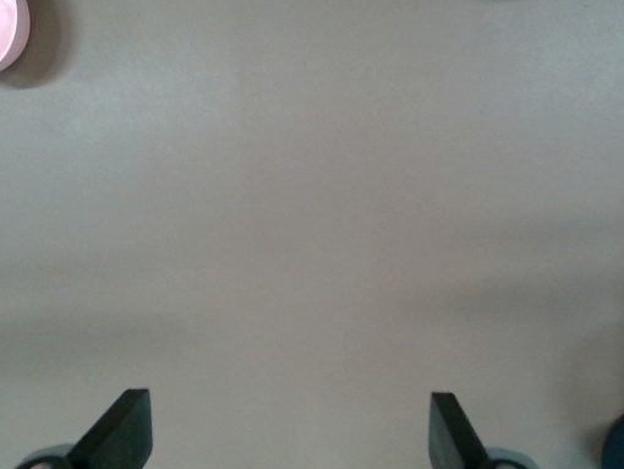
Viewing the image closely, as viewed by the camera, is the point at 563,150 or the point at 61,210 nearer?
the point at 563,150

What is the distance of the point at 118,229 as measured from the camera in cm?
56.6

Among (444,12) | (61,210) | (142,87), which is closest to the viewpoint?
(444,12)

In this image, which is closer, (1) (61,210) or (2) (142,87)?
(2) (142,87)

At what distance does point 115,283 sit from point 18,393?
0.681ft

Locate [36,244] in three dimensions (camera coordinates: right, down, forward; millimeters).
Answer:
(-333, 12, 577)

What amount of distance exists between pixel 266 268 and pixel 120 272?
0.18 metres

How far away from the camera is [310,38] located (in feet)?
1.67

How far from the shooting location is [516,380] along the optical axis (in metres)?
0.57

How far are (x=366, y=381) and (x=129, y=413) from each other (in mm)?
485

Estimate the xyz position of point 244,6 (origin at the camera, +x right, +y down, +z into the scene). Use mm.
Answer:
(-73, -244, 506)

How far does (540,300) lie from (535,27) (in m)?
0.31

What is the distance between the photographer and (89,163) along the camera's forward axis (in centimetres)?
55.2

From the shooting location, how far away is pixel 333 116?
0.52 m

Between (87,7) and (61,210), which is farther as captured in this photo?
(61,210)

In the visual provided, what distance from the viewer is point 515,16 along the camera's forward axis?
48.9 centimetres

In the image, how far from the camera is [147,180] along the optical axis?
1.810 ft

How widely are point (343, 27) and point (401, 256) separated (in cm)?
26.2

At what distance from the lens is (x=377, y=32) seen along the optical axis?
1.647 feet

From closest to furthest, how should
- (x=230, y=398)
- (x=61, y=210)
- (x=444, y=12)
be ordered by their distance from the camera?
1. (x=444, y=12)
2. (x=61, y=210)
3. (x=230, y=398)

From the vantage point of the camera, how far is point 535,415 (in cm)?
58.1

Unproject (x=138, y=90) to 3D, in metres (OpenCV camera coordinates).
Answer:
(-0.193, -0.161, 0.531)

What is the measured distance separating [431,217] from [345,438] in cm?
30.3
